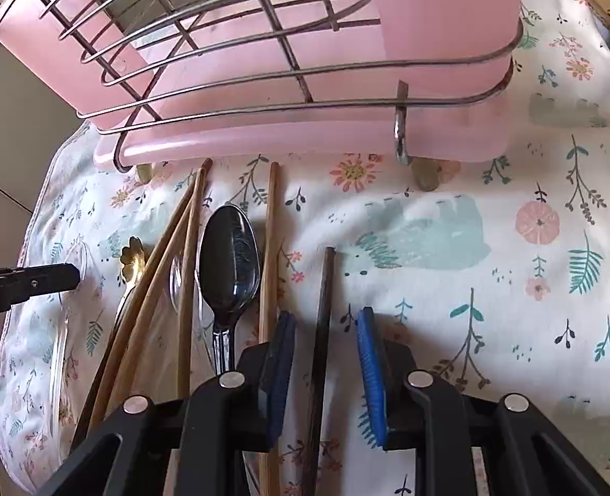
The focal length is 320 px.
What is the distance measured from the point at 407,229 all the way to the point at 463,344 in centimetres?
5.5

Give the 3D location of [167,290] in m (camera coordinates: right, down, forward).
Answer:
(-0.075, 0.023, 0.163)

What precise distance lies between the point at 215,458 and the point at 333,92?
0.14m

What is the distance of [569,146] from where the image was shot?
113 mm

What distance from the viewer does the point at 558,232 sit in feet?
0.36

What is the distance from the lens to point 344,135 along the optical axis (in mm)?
128

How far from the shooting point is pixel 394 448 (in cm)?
6.5

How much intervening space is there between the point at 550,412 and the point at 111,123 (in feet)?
0.95

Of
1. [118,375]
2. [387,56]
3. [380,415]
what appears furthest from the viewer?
[118,375]

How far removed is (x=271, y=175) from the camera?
16.2 centimetres

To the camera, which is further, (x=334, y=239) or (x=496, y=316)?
(x=334, y=239)

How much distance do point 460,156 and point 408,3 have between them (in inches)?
2.49

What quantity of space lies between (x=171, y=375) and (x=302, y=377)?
7.0 centimetres

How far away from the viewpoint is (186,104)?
0.16m

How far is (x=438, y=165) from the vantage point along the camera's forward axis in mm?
142

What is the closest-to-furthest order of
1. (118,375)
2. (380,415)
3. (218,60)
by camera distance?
(380,415)
(118,375)
(218,60)

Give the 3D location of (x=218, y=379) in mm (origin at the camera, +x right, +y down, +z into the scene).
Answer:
(-24, 36, 80)

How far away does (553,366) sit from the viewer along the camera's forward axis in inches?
3.61

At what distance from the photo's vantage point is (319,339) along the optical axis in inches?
4.97

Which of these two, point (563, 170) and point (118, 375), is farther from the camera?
point (118, 375)

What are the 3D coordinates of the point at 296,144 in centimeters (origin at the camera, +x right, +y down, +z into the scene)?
(-0.4, -4.6, 13.9)

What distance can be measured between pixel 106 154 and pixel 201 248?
11.8 cm

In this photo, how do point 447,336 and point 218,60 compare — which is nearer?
point 447,336
